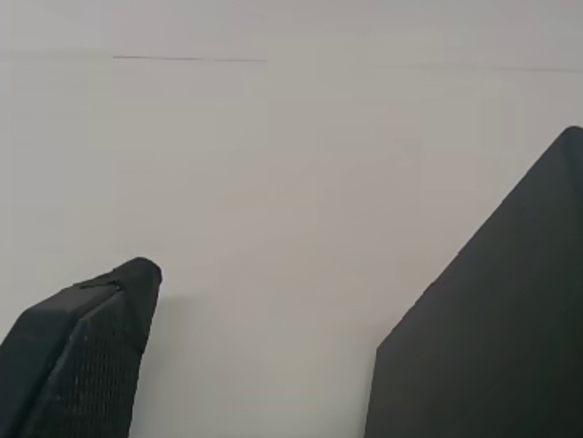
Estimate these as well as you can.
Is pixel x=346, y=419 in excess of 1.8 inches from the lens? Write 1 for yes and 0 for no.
1

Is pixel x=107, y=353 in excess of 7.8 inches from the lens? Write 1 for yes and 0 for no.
0

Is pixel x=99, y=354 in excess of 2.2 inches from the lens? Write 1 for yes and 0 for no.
1

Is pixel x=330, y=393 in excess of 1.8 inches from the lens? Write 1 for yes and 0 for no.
1

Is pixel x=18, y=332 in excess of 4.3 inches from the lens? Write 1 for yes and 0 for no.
0

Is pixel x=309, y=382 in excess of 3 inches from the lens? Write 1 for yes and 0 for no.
1

